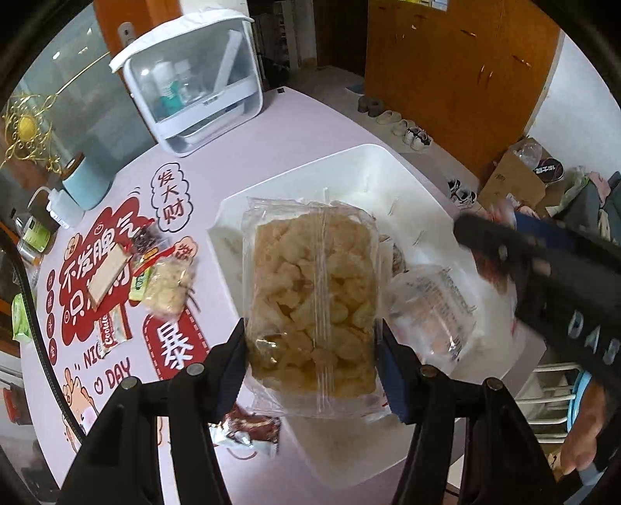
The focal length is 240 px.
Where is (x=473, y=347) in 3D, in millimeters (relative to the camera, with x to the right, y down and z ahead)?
(211, 107, 239)

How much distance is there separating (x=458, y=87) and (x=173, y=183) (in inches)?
64.72

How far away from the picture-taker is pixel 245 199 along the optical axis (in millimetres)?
266

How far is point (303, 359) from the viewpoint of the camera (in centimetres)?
9.3

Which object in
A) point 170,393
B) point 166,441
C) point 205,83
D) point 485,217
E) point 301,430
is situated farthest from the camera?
point 205,83

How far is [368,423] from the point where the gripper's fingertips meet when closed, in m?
0.181

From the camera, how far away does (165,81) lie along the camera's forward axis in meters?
0.296

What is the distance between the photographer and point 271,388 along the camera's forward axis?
95 millimetres

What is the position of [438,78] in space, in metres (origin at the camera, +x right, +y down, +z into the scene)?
(0.858, -1.224, 1.042)

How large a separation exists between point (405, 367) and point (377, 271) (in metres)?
0.047

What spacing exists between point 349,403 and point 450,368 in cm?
15.9

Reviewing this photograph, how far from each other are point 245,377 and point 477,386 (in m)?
0.098

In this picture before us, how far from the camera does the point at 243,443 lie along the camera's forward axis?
0.669 feet

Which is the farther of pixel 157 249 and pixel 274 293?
pixel 157 249

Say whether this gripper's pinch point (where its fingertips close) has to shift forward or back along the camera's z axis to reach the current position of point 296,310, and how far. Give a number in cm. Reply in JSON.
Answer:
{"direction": "back", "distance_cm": 3.5}

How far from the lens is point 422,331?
20.7 cm

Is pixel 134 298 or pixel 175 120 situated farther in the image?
pixel 175 120

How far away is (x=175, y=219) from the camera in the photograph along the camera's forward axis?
1.194 ft

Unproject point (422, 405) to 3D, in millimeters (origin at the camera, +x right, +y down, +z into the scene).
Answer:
(36, 45, 60)

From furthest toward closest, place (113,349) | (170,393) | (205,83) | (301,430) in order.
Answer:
(205,83)
(113,349)
(301,430)
(170,393)

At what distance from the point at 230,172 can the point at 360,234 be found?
0.373m

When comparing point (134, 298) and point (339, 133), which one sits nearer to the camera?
point (134, 298)

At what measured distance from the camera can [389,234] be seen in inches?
12.51

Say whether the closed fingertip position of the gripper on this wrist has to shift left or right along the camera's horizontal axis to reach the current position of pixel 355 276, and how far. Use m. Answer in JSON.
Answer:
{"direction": "right", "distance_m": 0.020}

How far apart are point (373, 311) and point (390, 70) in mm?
2011

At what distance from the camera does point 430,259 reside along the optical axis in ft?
0.945

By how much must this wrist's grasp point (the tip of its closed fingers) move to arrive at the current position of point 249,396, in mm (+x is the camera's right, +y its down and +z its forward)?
(-69, 120, 113)
